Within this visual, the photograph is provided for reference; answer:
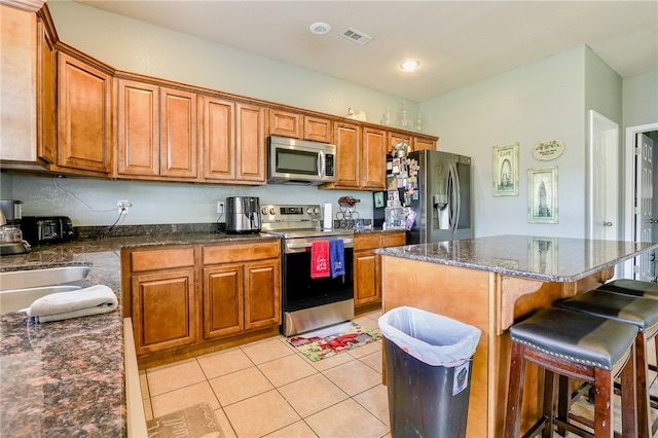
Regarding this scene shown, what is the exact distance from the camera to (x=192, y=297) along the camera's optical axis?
2.47 m

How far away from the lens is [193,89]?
8.97 ft

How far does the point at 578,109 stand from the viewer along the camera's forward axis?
10.6 ft

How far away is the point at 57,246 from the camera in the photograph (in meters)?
2.17

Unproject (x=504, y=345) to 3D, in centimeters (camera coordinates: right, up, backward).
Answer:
(81, -59, -149)

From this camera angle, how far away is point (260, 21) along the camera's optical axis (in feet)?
9.09

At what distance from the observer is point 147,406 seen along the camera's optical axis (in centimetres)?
190

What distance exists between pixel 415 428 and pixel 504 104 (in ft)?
12.4

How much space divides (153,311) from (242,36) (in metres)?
2.53

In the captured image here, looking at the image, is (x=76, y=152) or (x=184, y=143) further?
(x=184, y=143)

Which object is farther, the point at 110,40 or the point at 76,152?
the point at 110,40

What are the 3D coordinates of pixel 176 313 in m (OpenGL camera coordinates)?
(-1.15, -0.71, -2.42)

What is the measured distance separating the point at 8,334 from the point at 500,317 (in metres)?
1.67

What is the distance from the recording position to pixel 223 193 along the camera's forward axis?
3.19m

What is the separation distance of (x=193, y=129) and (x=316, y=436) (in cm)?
244

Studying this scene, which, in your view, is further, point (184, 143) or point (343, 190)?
point (343, 190)

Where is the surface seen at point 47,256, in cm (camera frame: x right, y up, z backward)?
(-152, -20, -173)

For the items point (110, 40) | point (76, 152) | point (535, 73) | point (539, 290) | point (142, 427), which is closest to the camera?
point (142, 427)

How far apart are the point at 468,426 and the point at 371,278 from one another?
2062 mm

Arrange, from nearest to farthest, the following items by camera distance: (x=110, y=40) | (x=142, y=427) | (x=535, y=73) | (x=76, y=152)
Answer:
(x=142, y=427), (x=76, y=152), (x=110, y=40), (x=535, y=73)

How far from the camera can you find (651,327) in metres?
1.50

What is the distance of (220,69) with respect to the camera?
3186mm

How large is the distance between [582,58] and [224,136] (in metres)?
3.60
